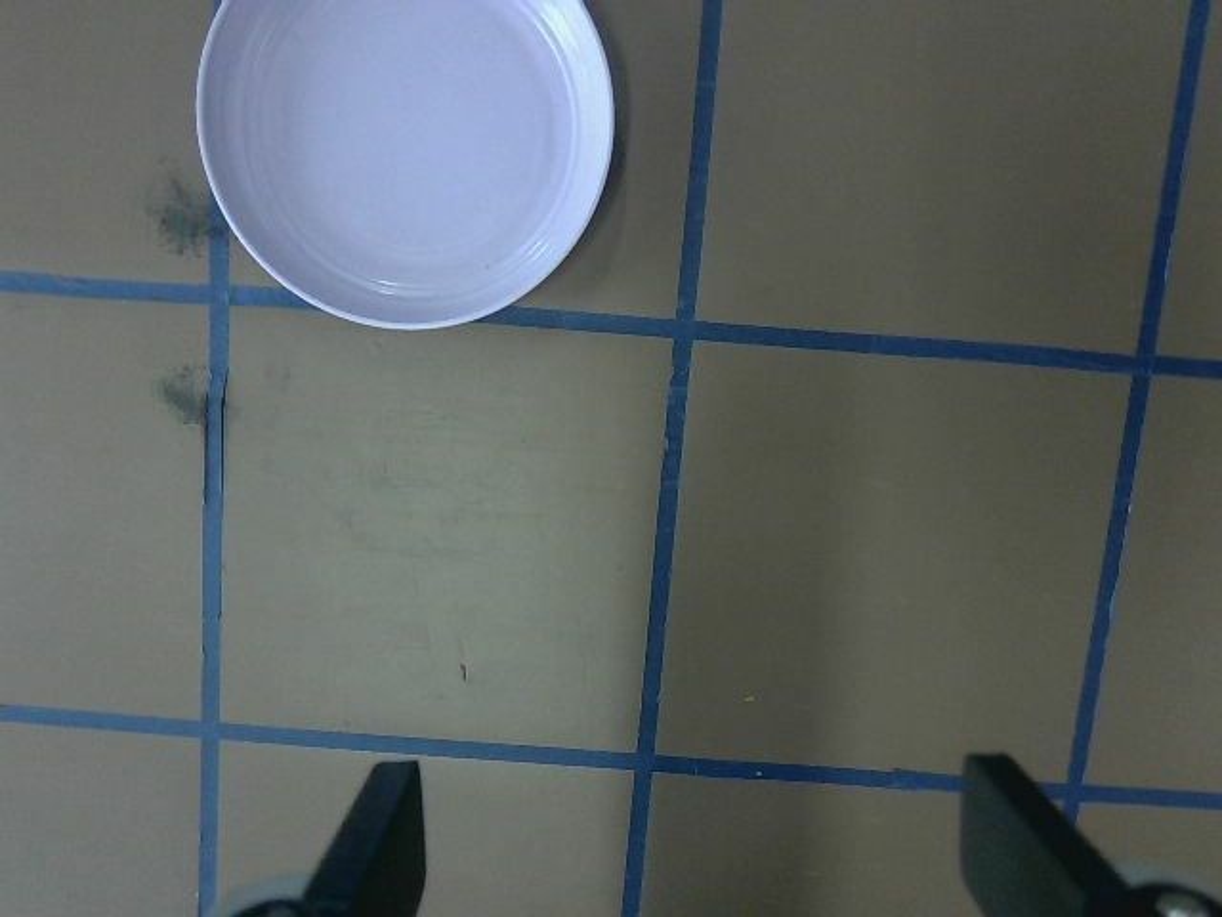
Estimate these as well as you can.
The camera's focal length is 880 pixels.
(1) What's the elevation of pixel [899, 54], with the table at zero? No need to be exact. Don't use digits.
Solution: Zero centimetres.
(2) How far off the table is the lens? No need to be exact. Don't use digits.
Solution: Forty-six centimetres.
